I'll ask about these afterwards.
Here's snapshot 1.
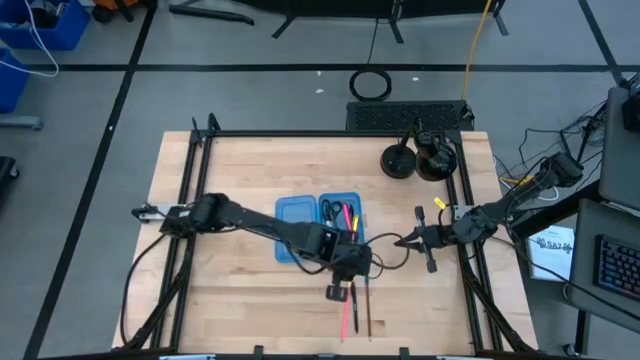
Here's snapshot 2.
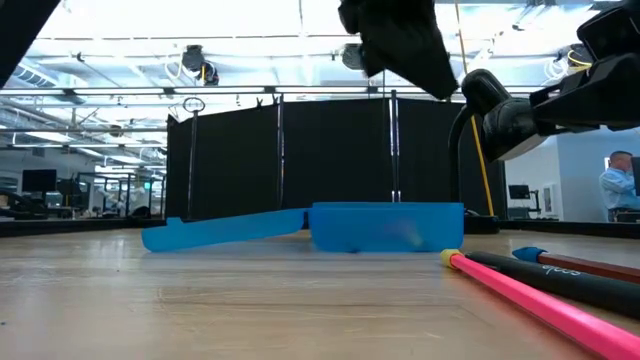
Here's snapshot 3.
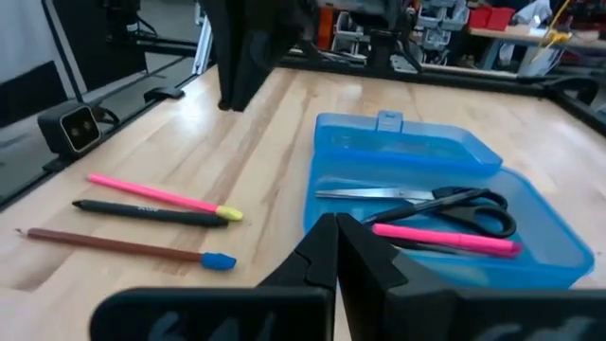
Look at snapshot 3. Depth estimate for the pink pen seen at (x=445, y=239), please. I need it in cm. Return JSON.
{"answer_cm": 25.8}
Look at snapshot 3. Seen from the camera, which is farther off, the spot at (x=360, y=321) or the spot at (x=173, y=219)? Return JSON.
{"answer": "spot at (x=173, y=219)"}
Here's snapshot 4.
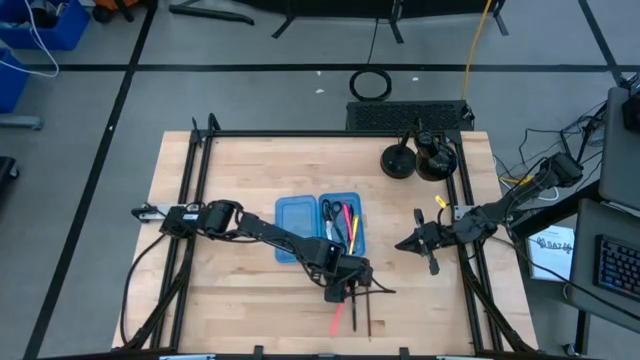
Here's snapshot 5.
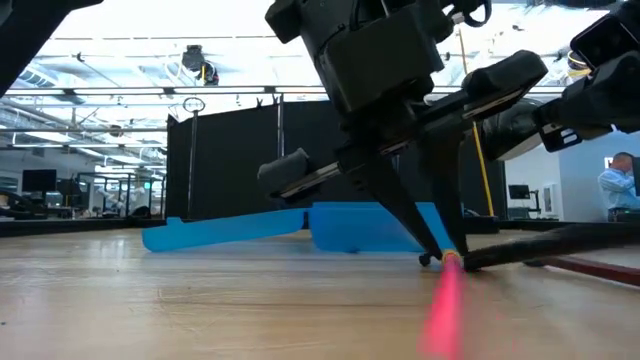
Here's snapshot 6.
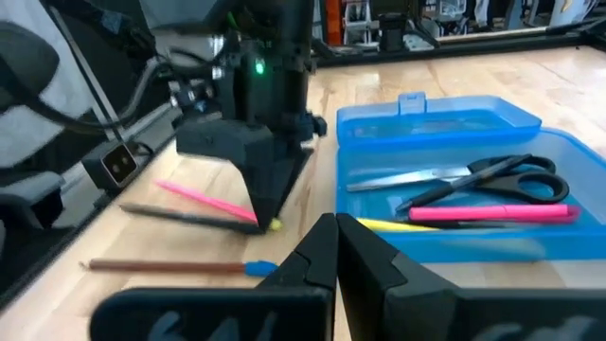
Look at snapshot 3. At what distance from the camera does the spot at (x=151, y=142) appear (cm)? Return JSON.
{"answer_cm": 38.2}
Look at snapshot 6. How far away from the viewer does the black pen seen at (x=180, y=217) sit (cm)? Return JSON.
{"answer_cm": 31.4}
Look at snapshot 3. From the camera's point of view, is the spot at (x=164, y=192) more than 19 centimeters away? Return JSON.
{"answer": true}
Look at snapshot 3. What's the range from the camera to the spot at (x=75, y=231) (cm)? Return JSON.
{"answer_cm": 25.7}
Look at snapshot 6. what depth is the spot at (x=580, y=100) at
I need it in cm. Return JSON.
{"answer_cm": 40.8}
